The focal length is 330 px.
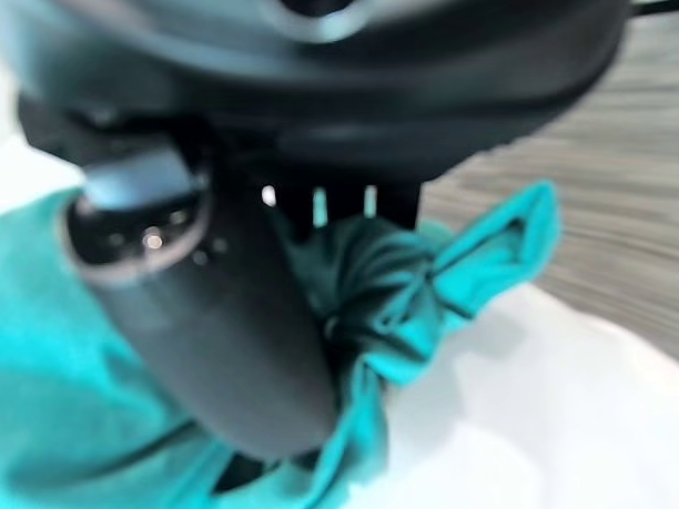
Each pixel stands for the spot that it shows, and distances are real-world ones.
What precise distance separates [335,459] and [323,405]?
0.02 meters

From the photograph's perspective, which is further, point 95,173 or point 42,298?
point 42,298

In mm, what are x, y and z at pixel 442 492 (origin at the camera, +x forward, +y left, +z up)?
(92, -29, -67)

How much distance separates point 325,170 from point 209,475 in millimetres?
85

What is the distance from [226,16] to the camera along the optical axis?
0.137 ft

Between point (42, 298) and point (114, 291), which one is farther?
point (42, 298)

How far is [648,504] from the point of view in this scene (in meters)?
0.09

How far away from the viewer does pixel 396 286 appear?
8.8cm

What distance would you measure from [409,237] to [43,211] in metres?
0.09

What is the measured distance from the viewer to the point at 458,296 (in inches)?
3.77

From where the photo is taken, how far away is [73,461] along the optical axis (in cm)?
8.3

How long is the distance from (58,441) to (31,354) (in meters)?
0.02

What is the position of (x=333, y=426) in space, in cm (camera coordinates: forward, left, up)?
(8.3, 0.2, -4.3)

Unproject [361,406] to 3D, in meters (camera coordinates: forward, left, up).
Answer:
(0.087, -0.006, -0.040)

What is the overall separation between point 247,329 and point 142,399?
4.8 cm

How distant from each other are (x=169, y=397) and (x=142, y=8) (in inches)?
3.34

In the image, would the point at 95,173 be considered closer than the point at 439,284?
Yes

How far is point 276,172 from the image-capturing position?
0.222 feet

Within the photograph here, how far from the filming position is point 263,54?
0.146 feet

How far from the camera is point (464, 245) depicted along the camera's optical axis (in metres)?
0.09

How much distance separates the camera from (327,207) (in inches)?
3.97
